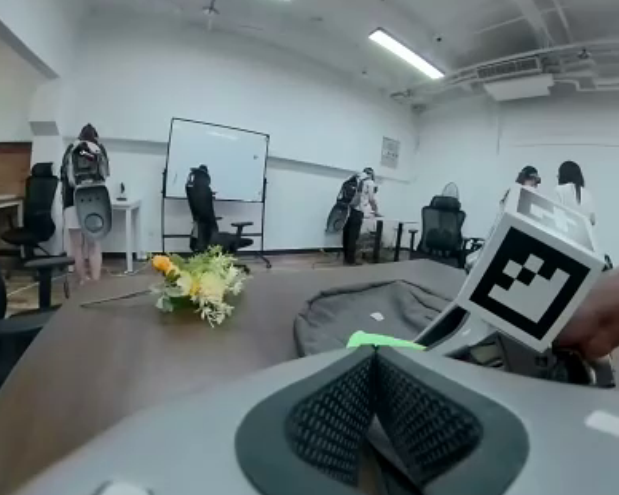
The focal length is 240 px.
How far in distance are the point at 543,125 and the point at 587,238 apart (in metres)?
3.99

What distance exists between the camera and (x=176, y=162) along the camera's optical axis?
8.531 feet

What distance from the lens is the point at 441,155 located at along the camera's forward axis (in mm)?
3722

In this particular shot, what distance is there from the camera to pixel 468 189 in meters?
3.28

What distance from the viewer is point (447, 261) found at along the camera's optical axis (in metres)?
2.28

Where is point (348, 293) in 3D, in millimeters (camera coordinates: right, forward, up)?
(74, 465, -90)

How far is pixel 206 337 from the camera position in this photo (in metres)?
0.38

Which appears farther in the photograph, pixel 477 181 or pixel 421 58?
pixel 477 181

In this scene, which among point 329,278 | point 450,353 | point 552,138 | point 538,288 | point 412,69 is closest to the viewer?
point 538,288

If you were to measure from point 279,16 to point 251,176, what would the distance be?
2073 millimetres

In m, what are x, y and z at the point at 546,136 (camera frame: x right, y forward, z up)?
(3.153, 2.062, 1.532)

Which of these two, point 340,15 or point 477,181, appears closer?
point 340,15

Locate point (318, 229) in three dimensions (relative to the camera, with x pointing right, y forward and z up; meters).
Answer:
(0.133, 3.833, 0.291)

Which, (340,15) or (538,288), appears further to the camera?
(340,15)

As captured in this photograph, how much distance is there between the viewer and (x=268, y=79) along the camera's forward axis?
2941 mm

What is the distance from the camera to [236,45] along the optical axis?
104.46 inches

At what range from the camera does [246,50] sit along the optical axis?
107.04 inches

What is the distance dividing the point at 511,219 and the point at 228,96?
3.53 m

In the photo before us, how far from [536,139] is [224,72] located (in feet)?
14.37

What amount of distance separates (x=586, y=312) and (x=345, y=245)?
135.01 inches

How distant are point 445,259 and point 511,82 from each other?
2.52m

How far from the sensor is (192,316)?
0.44 meters

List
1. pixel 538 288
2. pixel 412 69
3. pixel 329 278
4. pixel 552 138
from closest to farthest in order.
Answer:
pixel 538 288 → pixel 329 278 → pixel 552 138 → pixel 412 69
